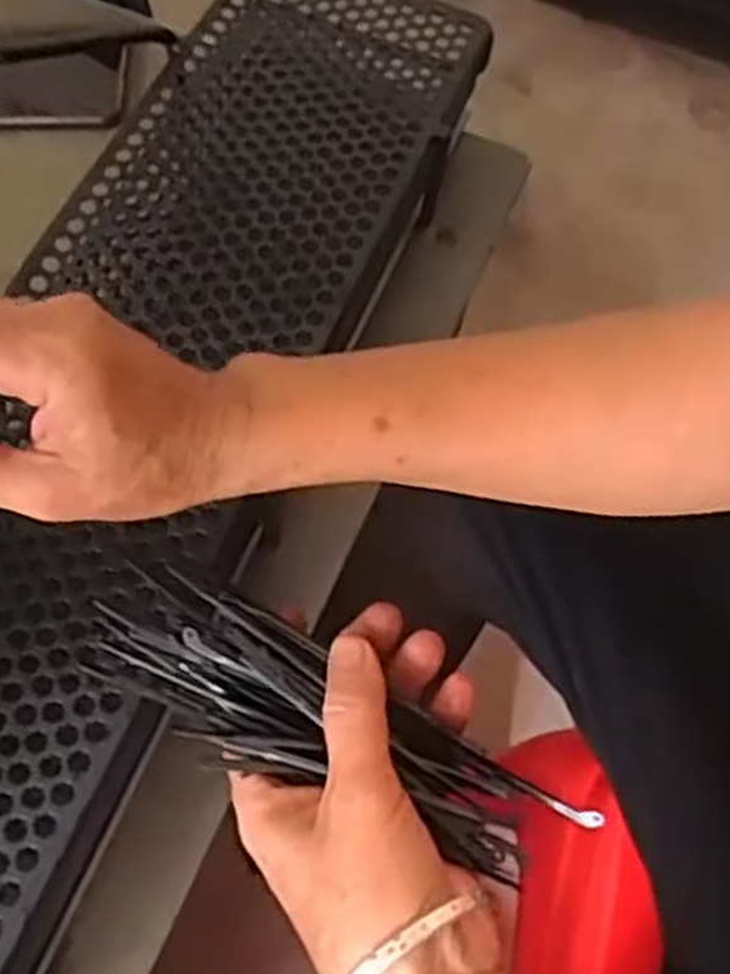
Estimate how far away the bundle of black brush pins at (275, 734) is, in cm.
35.3
